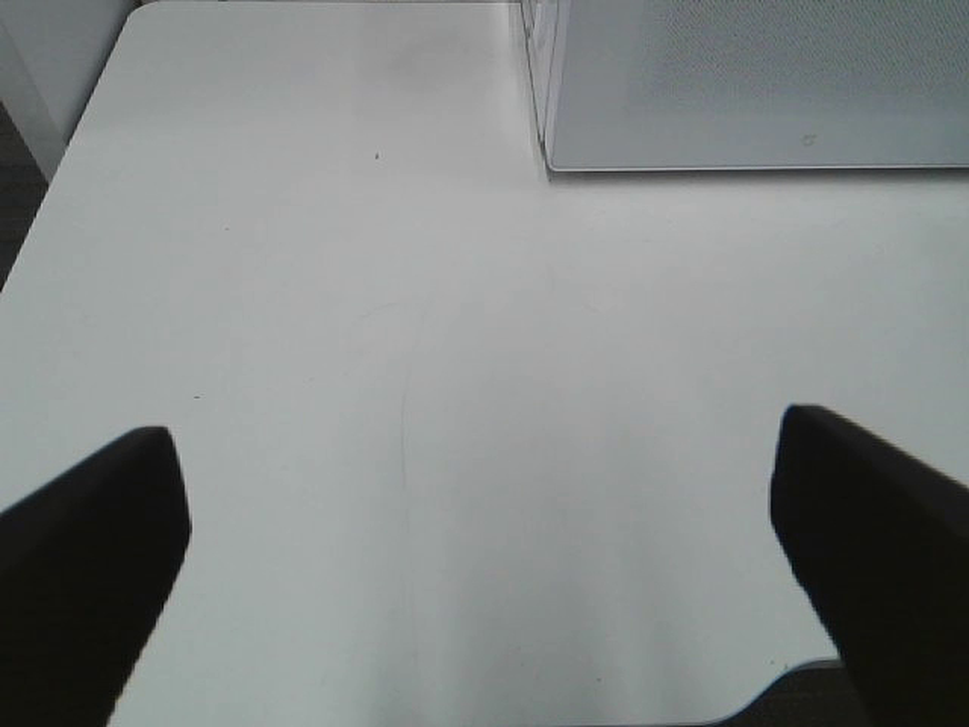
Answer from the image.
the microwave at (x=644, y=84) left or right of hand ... right
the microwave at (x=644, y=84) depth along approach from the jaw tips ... 0.40 metres
